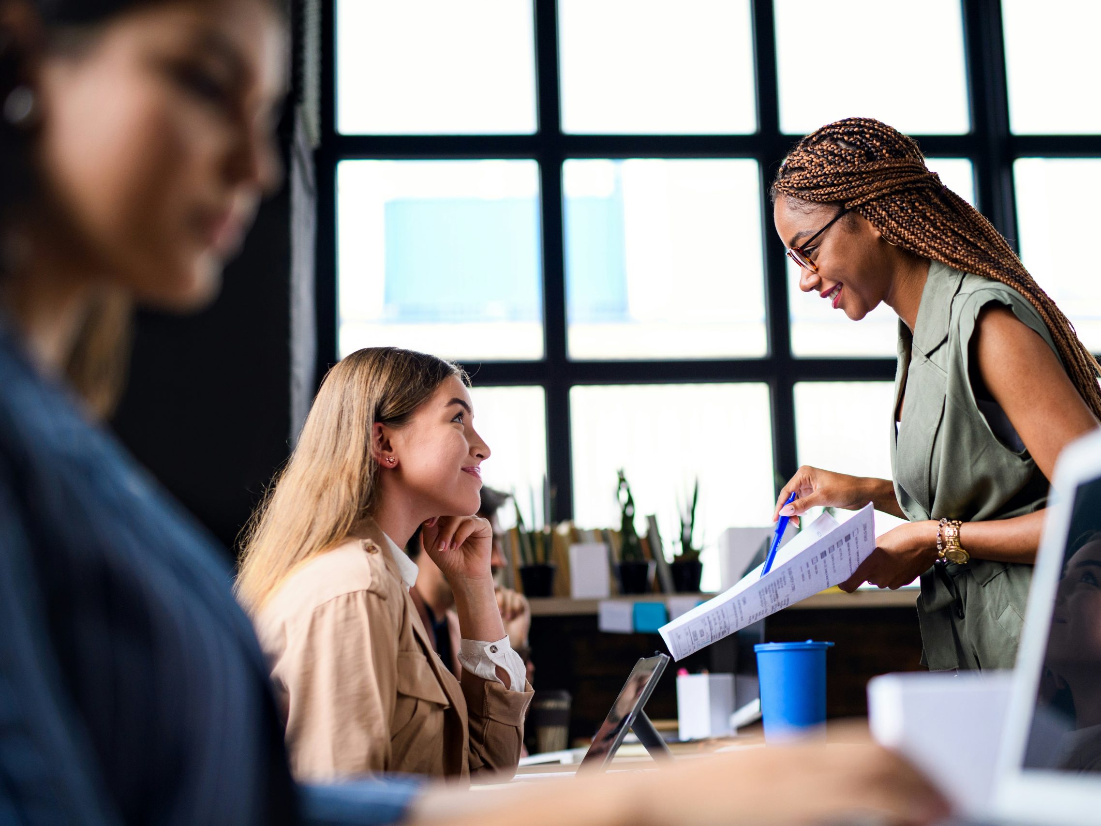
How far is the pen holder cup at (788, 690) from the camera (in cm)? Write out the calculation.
Edge pixels: (790, 642), (790, 737)
Actual size ≈ 13.9 cm
Size in pixels = 737 - 642 = 95 px
Focal length ≈ 1130 px
Depth = focal length × actual size / size in pixels = 1130 × 13.9 / 95 = 165.3 cm
